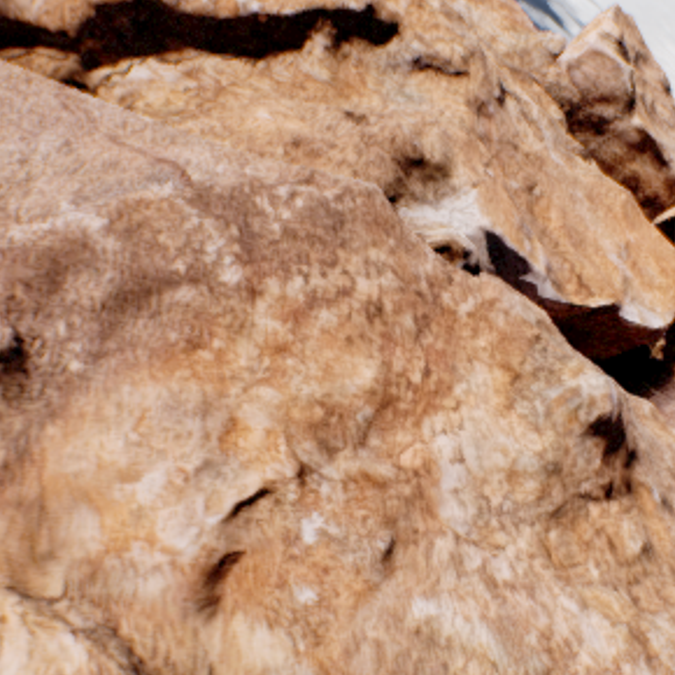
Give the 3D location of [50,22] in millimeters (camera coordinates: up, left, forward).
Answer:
(10241, 9050, 27389)

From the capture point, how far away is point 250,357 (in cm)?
2047

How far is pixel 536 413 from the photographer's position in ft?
84.2

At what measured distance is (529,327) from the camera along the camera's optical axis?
2827cm

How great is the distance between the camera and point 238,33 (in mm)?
32214

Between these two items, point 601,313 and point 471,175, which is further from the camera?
point 601,313

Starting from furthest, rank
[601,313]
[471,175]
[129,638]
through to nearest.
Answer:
[601,313]
[471,175]
[129,638]

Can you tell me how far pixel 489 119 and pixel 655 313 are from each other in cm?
1442

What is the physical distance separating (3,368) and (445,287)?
14712 millimetres

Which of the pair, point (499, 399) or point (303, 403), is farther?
point (499, 399)

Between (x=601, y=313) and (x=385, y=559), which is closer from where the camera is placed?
(x=385, y=559)

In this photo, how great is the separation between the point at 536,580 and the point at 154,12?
79.8ft

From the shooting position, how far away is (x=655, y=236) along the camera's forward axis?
46387 millimetres

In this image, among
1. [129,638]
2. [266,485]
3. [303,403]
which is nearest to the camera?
[129,638]

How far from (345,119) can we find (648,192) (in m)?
36.2

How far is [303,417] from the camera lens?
20.6 meters

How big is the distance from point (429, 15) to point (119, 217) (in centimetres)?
2680

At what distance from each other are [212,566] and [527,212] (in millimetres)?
28366

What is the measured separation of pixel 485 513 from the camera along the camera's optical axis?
2282 cm

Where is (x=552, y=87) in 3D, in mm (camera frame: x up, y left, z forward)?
(19232, -16936, 56869)

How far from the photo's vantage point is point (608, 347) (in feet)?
137

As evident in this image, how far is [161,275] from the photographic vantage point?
19.8 m

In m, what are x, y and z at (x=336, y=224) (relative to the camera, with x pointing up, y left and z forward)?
(3.55, -0.18, 24.55)
